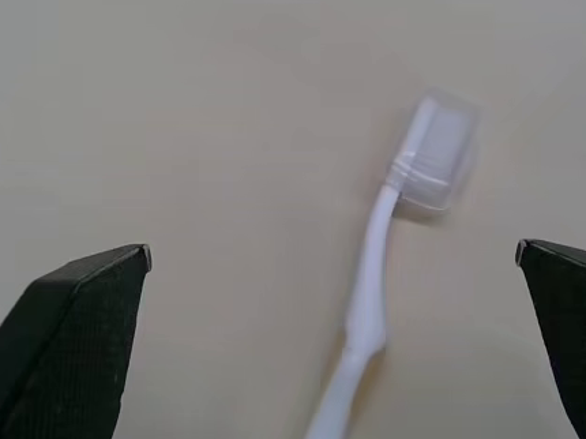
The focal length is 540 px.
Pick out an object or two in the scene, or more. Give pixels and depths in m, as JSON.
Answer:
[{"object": "toothbrush", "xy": [369, 312], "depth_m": 0.129}]

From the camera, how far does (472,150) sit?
6.22 inches

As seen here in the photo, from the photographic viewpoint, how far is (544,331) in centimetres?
9.1

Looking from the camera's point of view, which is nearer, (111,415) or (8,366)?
(8,366)

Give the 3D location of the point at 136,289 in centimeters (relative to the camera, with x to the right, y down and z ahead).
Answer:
(-2.8, 1.2, 9.7)

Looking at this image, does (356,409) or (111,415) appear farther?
(356,409)

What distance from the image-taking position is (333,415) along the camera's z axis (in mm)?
118

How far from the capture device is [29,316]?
0.223 feet

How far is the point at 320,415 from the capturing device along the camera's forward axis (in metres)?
0.118

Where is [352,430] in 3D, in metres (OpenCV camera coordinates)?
(0.013, 0.047, 0.119)

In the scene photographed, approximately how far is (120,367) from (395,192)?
89 millimetres

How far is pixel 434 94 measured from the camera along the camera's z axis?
171mm

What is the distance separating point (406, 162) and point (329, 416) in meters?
0.074

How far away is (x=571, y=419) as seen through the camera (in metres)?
0.082

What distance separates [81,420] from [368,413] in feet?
0.224

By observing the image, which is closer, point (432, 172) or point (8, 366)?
point (8, 366)

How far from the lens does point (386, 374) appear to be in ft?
0.408
